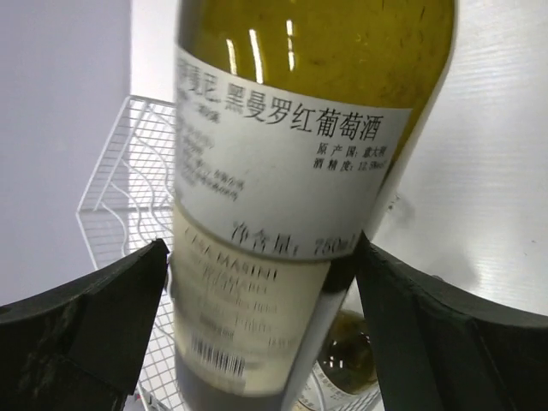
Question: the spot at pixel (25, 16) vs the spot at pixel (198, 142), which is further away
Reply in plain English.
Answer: Of the pair the spot at pixel (25, 16) and the spot at pixel (198, 142), the one farther out is the spot at pixel (25, 16).

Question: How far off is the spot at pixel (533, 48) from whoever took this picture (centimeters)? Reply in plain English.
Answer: The camera sees the spot at pixel (533, 48) at a depth of 24.9 cm.

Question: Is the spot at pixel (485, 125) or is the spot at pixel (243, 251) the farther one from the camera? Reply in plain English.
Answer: Of the pair the spot at pixel (485, 125) and the spot at pixel (243, 251), the one farther out is the spot at pixel (485, 125).

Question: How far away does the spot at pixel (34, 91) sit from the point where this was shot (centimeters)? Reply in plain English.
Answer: The range from the camera to the spot at pixel (34, 91) is 53.7 cm.

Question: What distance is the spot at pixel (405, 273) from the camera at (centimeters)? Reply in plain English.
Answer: Looking through the camera, the spot at pixel (405, 273) is about 10.5 cm away.

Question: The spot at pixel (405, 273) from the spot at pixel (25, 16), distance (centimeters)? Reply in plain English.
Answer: As the crow flies, the spot at pixel (405, 273) to the spot at pixel (25, 16) is 68.3 cm.

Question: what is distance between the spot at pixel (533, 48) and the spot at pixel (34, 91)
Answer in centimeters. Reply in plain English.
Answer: The Euclidean distance from the spot at pixel (533, 48) to the spot at pixel (34, 91) measures 65.6 cm.

